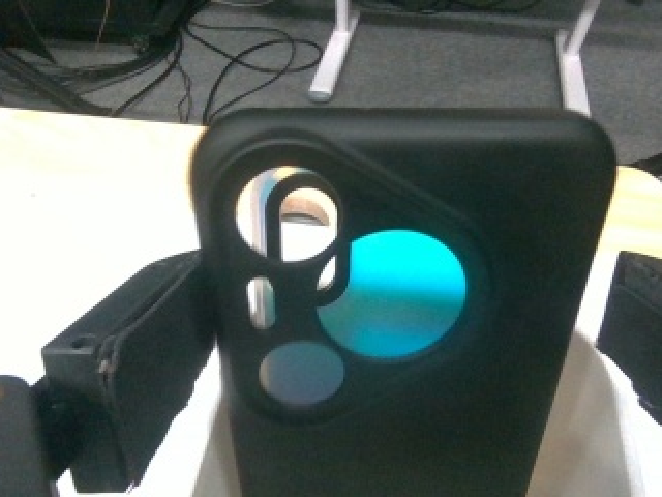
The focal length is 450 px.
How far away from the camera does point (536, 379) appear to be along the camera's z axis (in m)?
0.083

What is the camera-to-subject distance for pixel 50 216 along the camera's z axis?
0.271 metres

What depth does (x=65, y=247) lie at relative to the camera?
0.840 ft

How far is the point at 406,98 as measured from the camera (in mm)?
1377

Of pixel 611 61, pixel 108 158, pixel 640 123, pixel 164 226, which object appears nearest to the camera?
pixel 164 226

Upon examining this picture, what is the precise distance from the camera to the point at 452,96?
1379 mm

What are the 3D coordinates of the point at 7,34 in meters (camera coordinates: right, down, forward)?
(-0.857, -0.570, 1.247)

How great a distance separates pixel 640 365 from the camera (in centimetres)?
7.7

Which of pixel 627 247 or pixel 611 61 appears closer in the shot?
pixel 627 247

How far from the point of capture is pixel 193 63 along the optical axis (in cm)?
150.9

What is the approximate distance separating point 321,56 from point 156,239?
1.404 meters

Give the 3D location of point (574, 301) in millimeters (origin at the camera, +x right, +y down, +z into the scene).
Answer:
(42, 9, 74)

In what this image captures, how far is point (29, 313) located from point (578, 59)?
1633 millimetres

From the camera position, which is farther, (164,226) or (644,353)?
(164,226)

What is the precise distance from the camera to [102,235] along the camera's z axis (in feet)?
0.856

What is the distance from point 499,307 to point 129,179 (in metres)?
0.288

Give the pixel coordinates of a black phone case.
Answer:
[410,311]

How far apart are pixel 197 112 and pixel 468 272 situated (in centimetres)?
142.3
